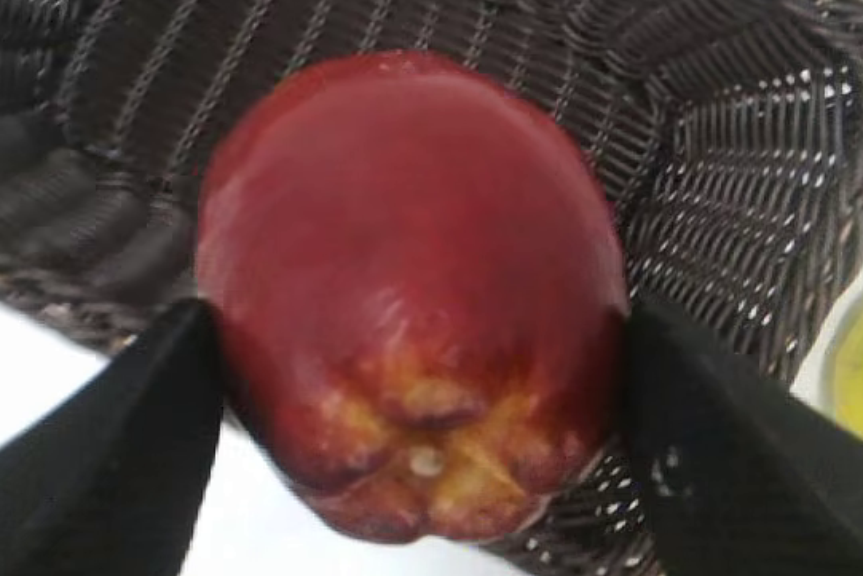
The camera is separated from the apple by 9.6cm.
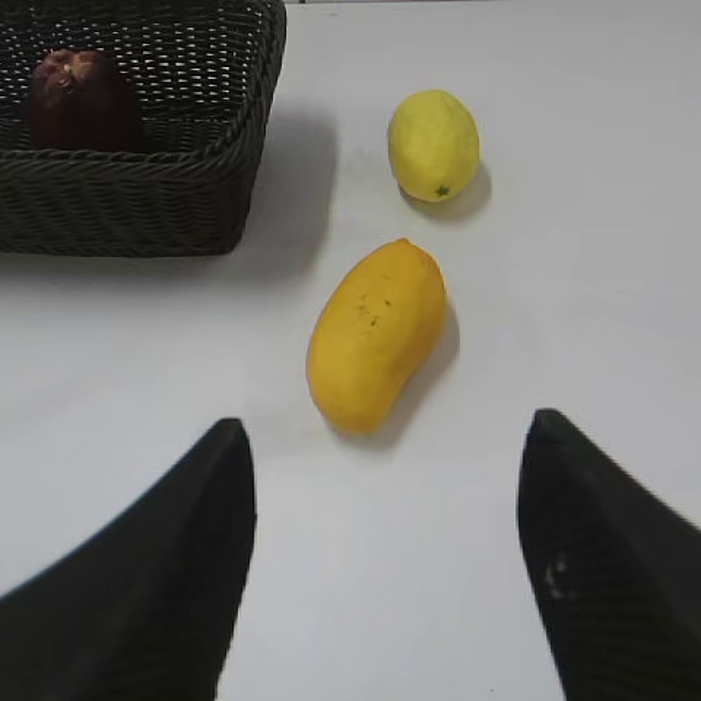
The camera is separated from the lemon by 44.7cm.
